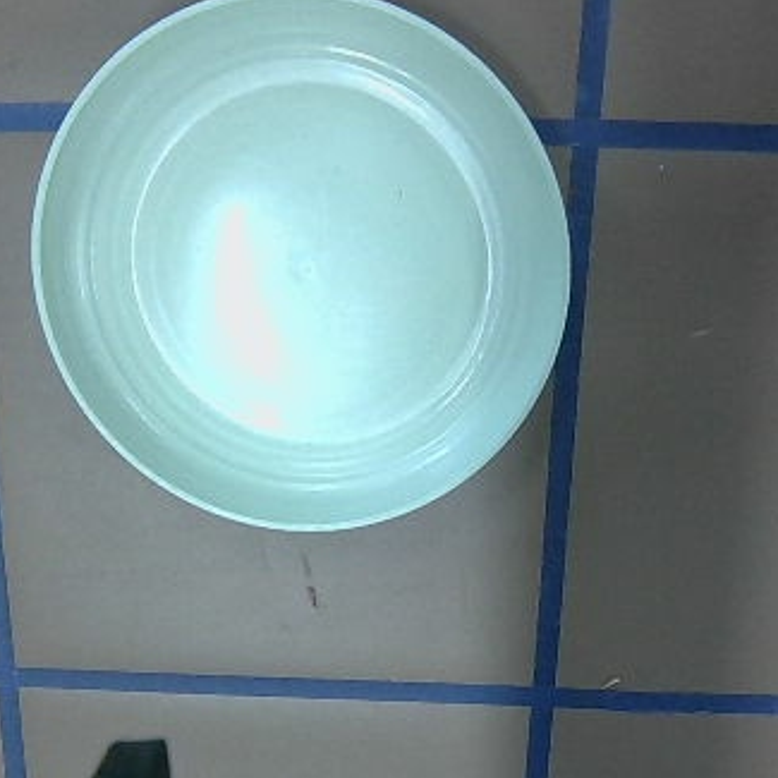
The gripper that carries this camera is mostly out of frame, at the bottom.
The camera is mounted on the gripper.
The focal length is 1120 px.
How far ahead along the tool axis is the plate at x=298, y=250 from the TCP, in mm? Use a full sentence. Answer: Ignoring sideways offset, the plate at x=298, y=250 is ahead of the fingertips along the gripper's pointing direction by 283 mm.
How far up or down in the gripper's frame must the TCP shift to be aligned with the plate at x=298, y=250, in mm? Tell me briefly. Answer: You'd move 72 mm up.
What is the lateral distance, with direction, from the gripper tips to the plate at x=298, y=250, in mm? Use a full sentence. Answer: Seen from the wrist camera, the plate at x=298, y=250 is offset from the fingertips by 66 mm left.
